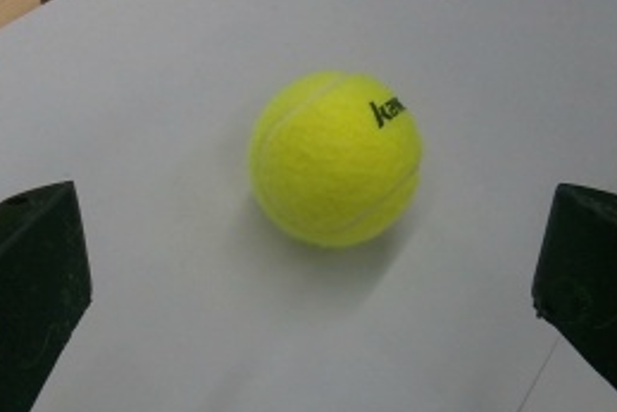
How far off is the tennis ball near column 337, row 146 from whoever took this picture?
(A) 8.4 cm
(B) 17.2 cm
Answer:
B
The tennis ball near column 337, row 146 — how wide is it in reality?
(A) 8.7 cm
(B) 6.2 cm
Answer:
B
